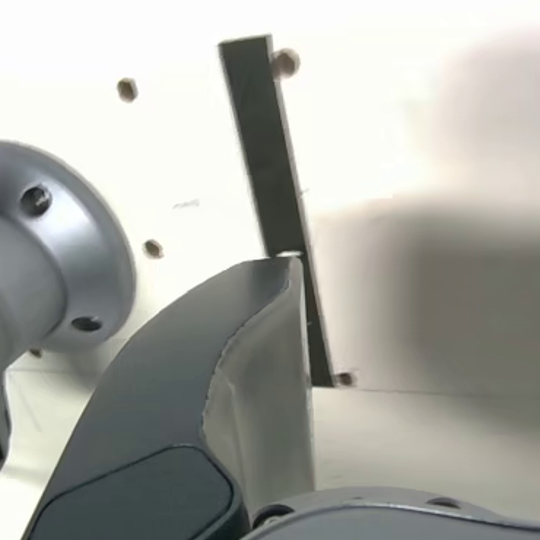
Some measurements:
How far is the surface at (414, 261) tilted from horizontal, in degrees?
0
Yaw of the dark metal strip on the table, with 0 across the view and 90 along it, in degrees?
77
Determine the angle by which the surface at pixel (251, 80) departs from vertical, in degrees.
90
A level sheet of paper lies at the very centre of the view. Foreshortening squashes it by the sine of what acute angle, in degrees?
56
